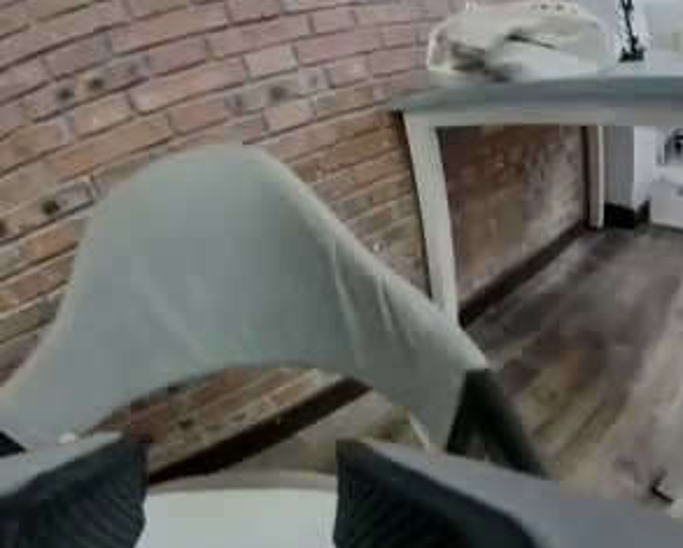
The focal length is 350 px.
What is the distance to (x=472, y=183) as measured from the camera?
110.3 cm

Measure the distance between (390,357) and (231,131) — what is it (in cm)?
55.6

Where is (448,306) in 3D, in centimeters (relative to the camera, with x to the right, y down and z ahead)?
(32.0, 9.6, 108.1)

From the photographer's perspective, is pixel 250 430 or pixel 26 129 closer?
pixel 26 129

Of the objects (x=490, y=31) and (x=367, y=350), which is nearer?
(x=367, y=350)

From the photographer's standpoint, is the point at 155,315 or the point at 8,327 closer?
the point at 155,315

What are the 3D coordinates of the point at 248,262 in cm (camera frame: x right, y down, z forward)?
(-10.2, -1.3, 38.0)

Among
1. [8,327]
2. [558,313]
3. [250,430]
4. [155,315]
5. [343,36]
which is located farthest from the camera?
[558,313]

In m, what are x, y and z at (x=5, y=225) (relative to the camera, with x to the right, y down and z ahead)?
(-0.600, -0.090, 0.446)

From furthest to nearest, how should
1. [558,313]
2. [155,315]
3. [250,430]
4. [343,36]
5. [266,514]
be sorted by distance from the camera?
[558,313], [250,430], [343,36], [155,315], [266,514]

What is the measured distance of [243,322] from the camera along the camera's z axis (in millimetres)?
406

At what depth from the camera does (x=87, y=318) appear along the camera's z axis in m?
0.35

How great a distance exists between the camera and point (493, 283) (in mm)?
1312

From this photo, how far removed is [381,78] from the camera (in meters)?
0.82

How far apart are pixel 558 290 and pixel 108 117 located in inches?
61.02

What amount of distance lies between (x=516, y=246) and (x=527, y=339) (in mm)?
364

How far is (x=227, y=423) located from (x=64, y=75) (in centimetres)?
88.1

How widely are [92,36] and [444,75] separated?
0.71 meters

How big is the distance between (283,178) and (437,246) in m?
0.72

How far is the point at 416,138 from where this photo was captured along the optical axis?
34.57 inches

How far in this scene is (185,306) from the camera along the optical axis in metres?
0.40

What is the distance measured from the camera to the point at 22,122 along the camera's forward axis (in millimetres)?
420

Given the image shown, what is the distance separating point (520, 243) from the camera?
1361 mm
